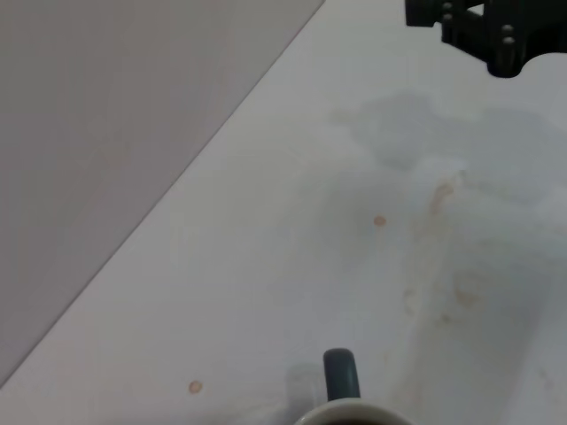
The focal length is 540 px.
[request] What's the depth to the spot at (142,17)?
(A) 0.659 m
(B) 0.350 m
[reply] B
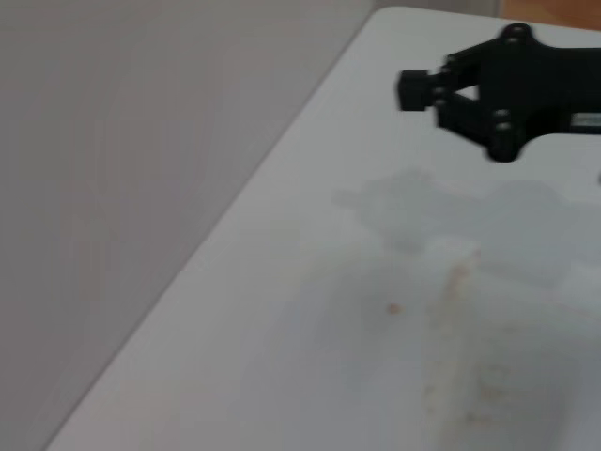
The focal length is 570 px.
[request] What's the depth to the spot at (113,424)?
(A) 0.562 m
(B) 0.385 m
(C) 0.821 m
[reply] B
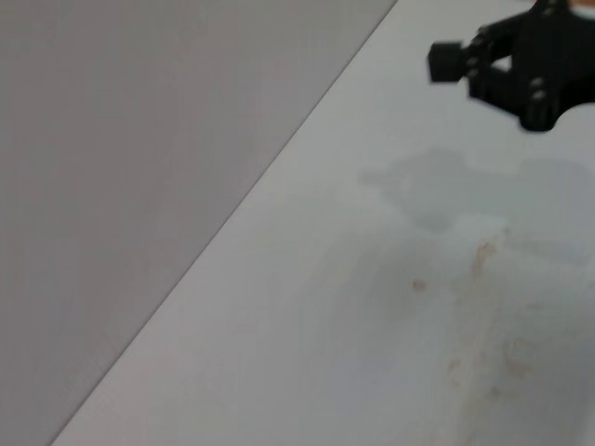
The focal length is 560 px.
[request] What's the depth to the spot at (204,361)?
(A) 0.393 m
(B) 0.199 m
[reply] A
